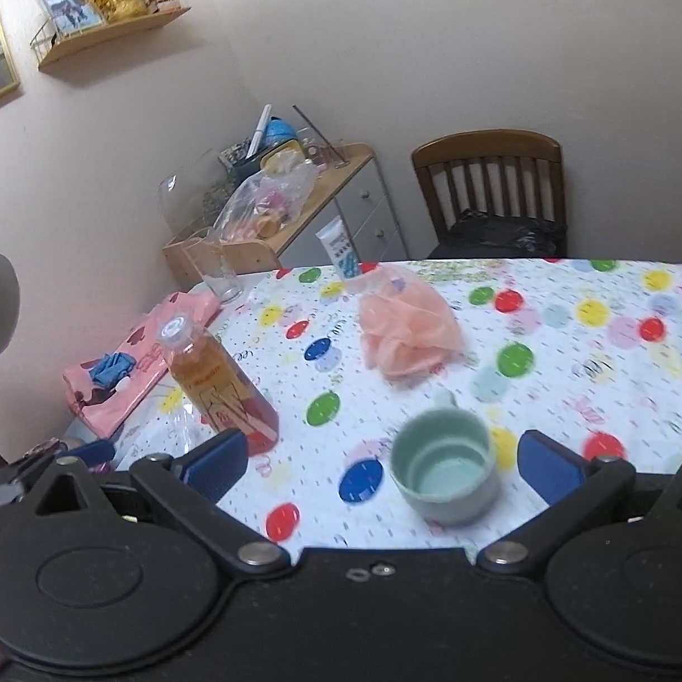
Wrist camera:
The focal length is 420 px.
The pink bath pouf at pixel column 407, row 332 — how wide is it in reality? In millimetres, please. about 99 mm
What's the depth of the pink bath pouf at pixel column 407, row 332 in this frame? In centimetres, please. about 43.1 cm
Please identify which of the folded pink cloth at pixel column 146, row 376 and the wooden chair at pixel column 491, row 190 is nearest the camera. the folded pink cloth
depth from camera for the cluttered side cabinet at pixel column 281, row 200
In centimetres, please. about 86.5 cm
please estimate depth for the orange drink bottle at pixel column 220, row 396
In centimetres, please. about 39.8 cm
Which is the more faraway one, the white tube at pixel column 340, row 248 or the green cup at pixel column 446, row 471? the white tube
